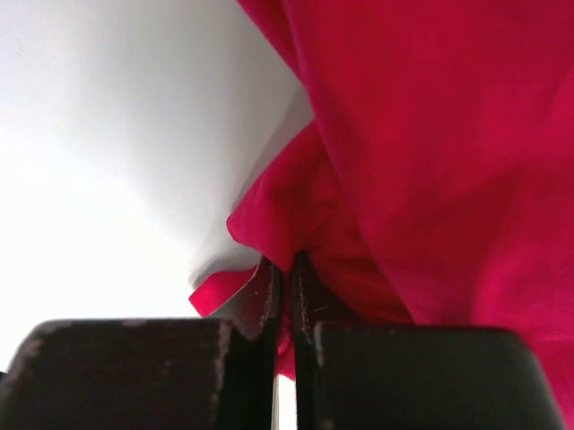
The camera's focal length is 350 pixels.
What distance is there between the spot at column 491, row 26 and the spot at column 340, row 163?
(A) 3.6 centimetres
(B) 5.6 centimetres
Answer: (B) 5.6 centimetres
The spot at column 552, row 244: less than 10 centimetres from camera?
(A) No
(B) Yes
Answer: (A) No
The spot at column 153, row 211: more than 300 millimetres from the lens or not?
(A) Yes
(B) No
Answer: (B) No
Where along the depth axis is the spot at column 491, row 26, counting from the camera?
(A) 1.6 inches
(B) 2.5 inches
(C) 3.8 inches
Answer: (C) 3.8 inches
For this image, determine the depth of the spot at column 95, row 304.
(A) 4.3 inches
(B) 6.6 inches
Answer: (B) 6.6 inches
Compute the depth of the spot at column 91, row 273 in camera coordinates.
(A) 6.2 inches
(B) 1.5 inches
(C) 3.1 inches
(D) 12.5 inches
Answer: (A) 6.2 inches
